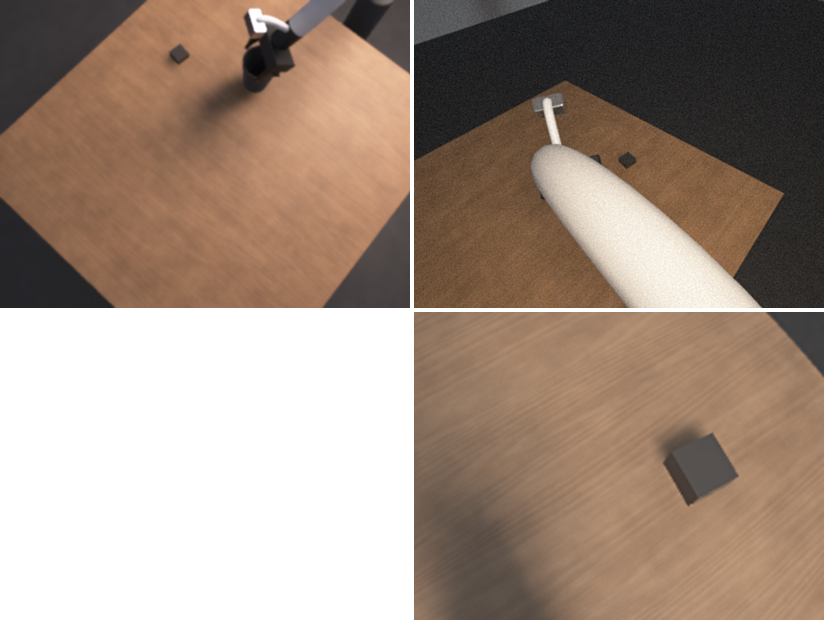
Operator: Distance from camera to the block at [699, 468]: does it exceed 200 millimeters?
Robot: Yes
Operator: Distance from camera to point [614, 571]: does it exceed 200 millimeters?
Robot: Yes
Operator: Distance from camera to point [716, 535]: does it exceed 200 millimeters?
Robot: Yes
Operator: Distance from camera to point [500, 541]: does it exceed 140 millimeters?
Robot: Yes
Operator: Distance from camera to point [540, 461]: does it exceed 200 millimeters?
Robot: Yes
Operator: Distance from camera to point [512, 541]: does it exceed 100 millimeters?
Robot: Yes
